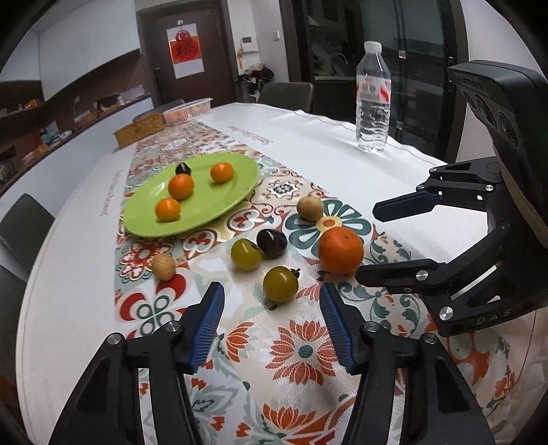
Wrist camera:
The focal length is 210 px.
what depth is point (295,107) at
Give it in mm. ~683 mm
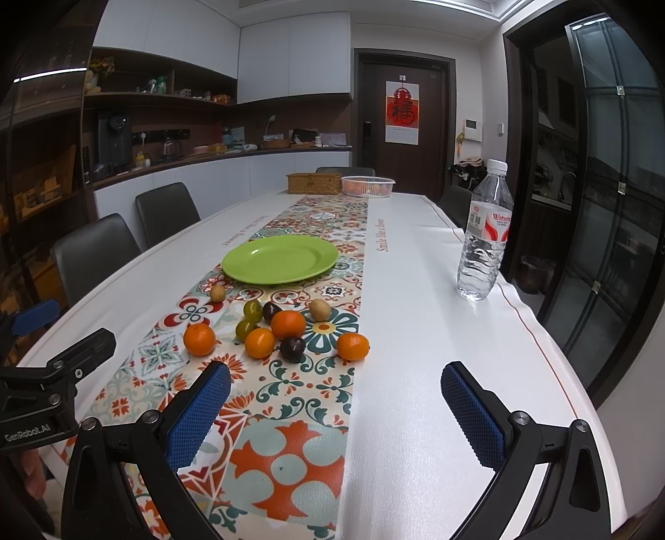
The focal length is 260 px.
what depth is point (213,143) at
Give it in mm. ~1993 mm
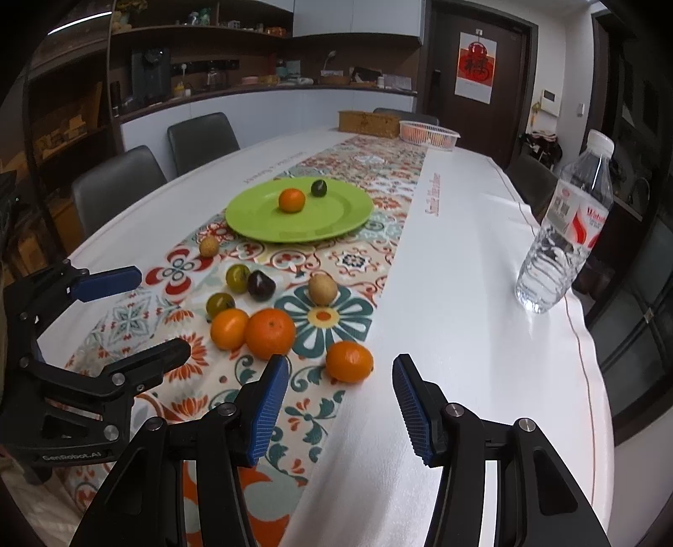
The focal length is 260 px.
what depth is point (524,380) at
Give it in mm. ~187 mm
